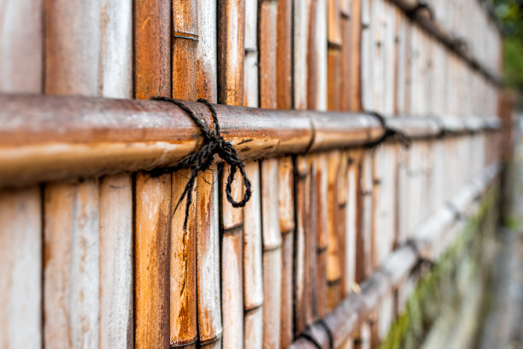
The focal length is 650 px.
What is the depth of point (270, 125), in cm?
78.9
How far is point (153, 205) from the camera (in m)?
0.684
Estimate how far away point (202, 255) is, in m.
0.742
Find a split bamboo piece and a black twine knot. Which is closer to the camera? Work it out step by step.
Split bamboo piece: pixel (302, 248), depth ≈ 94.2 cm
Black twine knot: pixel (207, 156), depth ≈ 68.4 cm
Compare the depths: 68.4 < 94.2
Closer: black twine knot
